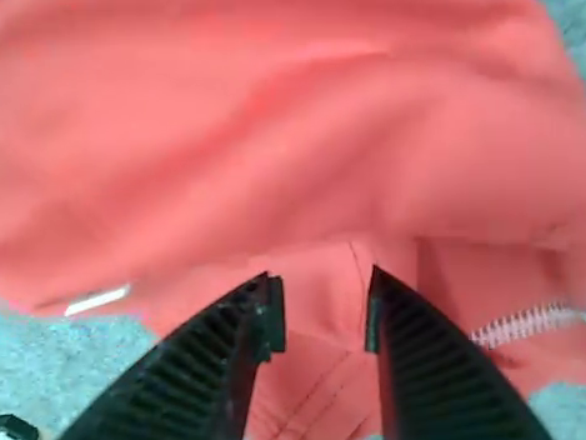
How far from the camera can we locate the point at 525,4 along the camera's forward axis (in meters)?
0.123

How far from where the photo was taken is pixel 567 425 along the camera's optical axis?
0.686 ft

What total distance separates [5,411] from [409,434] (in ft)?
0.754

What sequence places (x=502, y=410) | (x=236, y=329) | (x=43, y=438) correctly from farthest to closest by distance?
(x=43, y=438), (x=236, y=329), (x=502, y=410)

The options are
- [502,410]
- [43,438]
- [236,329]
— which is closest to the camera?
[502,410]

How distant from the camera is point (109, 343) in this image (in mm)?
222

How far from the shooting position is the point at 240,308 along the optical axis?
118 millimetres

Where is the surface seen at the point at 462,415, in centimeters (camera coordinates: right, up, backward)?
(2.6, -3.0, -8.7)

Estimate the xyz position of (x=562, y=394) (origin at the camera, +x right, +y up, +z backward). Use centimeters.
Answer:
(9.7, -6.2, -20.0)

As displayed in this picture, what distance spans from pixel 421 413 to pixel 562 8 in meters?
0.098

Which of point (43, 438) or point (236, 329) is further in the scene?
point (43, 438)

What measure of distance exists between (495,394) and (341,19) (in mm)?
86

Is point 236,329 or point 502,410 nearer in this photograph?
point 502,410

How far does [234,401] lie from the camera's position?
0.330 ft

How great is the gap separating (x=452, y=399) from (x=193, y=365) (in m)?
0.044

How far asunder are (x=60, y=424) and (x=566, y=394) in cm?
20.9

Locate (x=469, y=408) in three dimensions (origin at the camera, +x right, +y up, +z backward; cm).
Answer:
(2.8, -2.9, -8.8)

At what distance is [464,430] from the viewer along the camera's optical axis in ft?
0.275

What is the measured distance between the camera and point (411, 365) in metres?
0.099

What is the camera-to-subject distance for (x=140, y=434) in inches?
3.41

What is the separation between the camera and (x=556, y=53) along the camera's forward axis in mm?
127

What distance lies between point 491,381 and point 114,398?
0.062 meters
